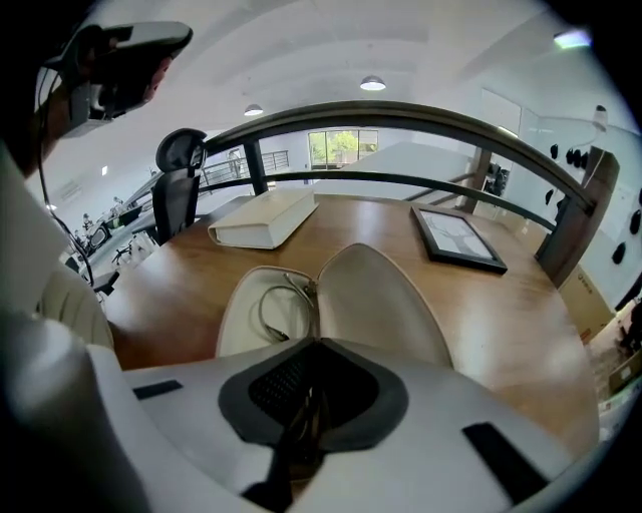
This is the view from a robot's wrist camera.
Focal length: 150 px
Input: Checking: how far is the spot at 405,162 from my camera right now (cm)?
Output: Somewhere near 143.1 cm.
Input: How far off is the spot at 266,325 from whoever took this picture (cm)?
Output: Somewhere near 14.2 cm.
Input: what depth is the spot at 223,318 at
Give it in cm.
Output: Somewhere near 14.9 cm.
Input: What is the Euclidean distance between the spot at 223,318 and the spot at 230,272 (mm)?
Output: ~85 mm
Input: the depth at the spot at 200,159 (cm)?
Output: Roughly 44.4 cm from the viewpoint.
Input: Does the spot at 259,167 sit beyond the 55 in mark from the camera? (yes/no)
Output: no
